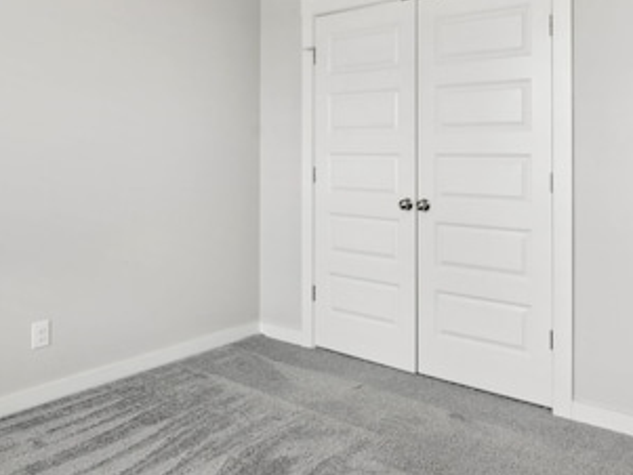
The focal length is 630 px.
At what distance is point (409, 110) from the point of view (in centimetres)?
330

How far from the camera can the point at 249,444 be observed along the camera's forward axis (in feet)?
9.02

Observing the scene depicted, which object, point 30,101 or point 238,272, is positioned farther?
point 238,272

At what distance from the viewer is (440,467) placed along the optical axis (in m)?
2.50

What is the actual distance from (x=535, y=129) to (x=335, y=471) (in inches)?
66.8

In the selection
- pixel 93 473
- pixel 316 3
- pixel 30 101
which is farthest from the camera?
pixel 316 3

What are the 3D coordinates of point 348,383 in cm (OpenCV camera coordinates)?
(18, 74, 338)

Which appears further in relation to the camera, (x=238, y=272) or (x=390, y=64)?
(x=238, y=272)

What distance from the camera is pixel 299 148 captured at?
392 cm

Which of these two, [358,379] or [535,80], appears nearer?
[535,80]

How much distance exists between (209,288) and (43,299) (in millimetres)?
985

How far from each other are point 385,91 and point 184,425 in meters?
1.93

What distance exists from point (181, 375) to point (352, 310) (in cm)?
99

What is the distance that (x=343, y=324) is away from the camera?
3.81 m

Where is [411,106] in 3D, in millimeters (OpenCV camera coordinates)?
(515, -712, 3291)

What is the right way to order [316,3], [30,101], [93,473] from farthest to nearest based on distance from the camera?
1. [316,3]
2. [30,101]
3. [93,473]

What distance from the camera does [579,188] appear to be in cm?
272

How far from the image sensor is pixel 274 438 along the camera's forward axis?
279 cm

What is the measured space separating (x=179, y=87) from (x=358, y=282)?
1532mm

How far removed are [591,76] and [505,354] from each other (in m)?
1.39

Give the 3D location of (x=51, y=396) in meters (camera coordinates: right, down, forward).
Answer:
(-1.25, 0.74, 3.31)

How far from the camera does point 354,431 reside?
111 inches

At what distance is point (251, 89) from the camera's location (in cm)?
403
